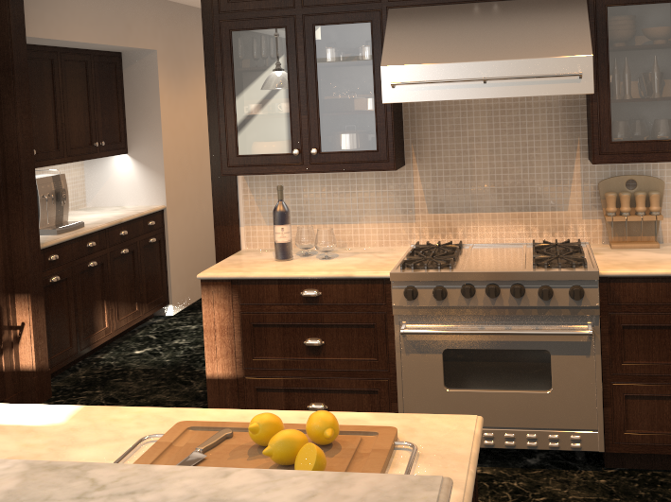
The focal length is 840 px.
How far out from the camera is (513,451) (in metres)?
4.08

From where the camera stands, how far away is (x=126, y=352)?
608 centimetres

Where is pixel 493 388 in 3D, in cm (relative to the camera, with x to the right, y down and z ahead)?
(71, 61, 384)

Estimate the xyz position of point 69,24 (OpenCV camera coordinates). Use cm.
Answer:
(-174, -148, 539)

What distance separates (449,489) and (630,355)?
8.41ft

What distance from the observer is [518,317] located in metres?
3.73

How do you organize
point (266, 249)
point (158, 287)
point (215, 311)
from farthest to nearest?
point (158, 287) → point (266, 249) → point (215, 311)

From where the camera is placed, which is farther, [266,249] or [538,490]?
[266,249]

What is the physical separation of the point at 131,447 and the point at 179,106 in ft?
17.7

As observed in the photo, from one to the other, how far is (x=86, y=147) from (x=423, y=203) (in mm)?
3011

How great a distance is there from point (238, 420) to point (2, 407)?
2.27ft

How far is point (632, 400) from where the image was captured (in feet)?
12.2

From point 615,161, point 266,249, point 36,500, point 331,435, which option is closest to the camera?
point 36,500

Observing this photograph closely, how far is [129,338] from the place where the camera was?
641 cm

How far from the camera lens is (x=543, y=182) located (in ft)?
13.8

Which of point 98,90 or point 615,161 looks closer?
point 615,161

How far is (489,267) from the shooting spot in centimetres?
379

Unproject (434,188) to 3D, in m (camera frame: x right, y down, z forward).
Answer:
(0.52, -0.32, 4.33)

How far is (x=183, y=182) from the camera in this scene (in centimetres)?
717

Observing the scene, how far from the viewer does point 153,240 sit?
666cm

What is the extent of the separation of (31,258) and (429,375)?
252 cm

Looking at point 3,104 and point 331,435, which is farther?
point 3,104

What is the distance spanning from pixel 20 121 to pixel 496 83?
281cm
